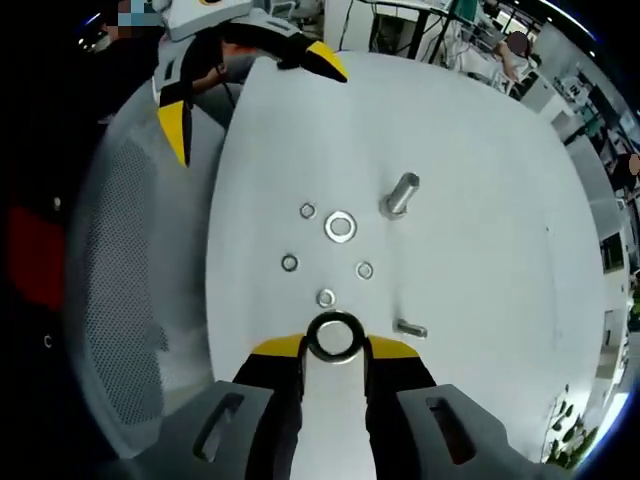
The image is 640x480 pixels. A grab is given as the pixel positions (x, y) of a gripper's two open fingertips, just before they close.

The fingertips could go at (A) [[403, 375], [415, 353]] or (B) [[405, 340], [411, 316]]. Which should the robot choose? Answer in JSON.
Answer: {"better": "B", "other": "misses"}

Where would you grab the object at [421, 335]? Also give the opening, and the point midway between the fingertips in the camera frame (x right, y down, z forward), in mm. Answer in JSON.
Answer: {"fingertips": [[404, 340], [415, 317]], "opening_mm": 25, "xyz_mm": [78, 80, 180]}

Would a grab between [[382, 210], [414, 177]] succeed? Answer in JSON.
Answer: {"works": true}

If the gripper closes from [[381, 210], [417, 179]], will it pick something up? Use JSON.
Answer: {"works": true}

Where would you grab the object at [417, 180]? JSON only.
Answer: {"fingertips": [[383, 177], [417, 215]]}

